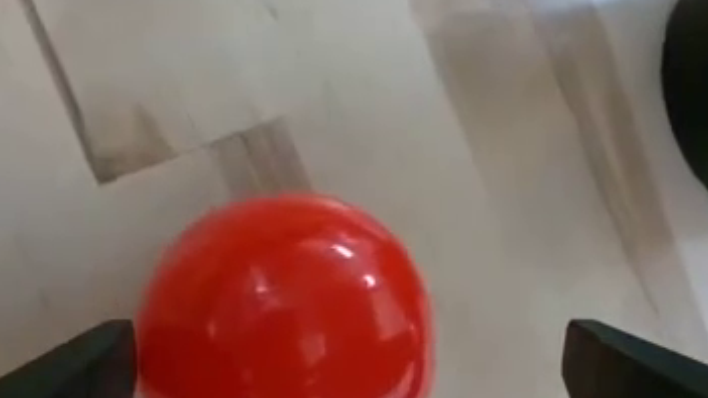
- How much should the hand move in the plane perpendicular to the gripper's axis to point right at the glossy red round toy tomato near (x=285, y=344) (centimeters)?
= left 1.4; up 0.0
